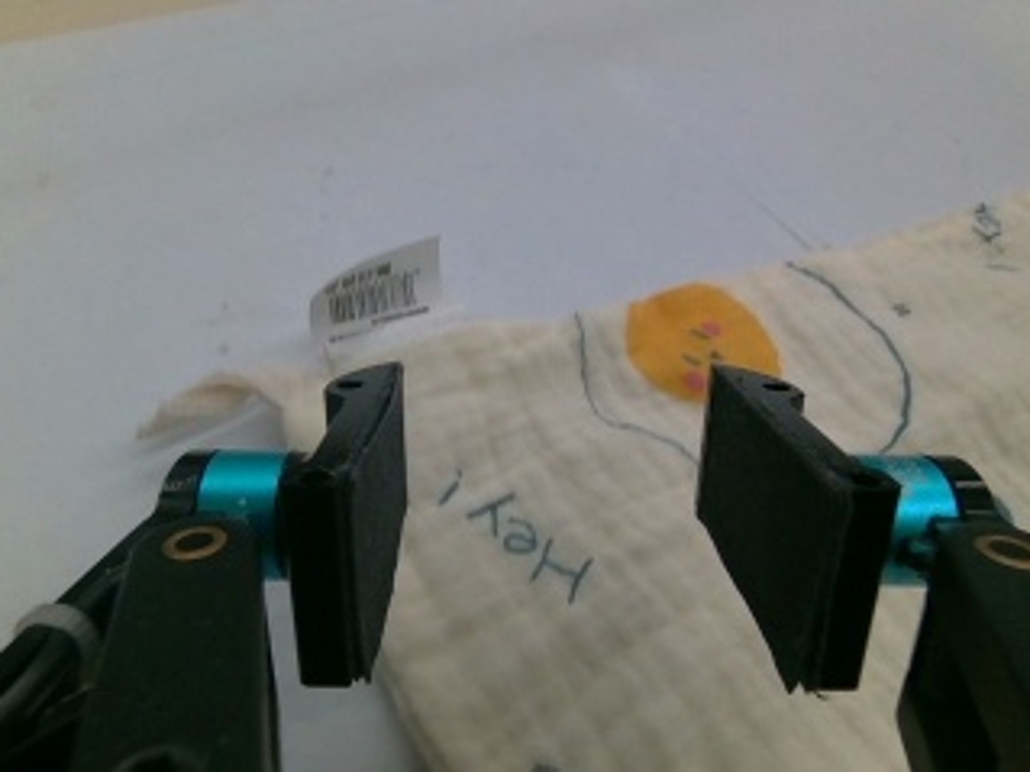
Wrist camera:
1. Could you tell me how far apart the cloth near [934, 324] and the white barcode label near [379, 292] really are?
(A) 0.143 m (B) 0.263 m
A
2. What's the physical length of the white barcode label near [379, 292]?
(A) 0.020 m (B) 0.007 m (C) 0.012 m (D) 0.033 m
D
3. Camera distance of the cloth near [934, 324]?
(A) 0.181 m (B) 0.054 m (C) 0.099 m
A
